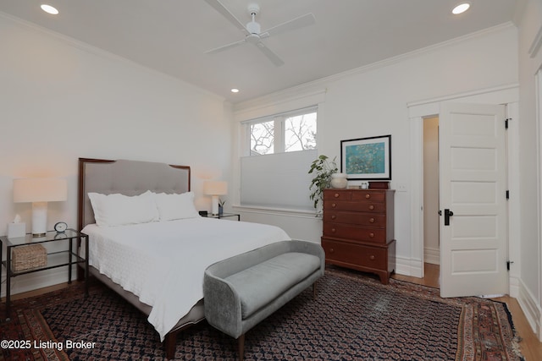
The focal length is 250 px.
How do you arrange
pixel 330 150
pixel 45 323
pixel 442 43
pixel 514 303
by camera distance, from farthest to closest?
pixel 330 150, pixel 442 43, pixel 514 303, pixel 45 323

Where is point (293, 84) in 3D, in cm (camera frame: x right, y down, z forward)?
(39, -168, 438)

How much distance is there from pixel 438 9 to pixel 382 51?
83cm

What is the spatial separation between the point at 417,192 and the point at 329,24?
2.34 m

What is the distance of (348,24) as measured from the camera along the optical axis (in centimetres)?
278

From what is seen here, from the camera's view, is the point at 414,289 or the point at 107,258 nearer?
the point at 107,258

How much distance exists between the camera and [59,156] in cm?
303

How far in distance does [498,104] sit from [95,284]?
16.7 feet

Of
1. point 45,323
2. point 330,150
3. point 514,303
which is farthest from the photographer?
point 330,150

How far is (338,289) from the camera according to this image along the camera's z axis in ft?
9.40

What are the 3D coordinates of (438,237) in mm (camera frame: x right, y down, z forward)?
(2638, 895, 3955)

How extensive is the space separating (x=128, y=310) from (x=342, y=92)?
13.0 ft

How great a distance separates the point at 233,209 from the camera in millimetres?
5410

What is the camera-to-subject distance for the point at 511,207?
8.91ft

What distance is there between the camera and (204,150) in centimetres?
478

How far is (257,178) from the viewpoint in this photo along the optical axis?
16.5ft

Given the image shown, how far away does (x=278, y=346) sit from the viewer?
6.11ft

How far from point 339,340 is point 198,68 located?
386 cm

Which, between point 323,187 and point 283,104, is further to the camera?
point 283,104

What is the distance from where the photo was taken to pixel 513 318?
7.45 ft

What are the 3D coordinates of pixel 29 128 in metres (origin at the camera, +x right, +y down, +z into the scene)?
(-2.72, -0.59, 2.82)

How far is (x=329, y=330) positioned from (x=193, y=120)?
390 cm
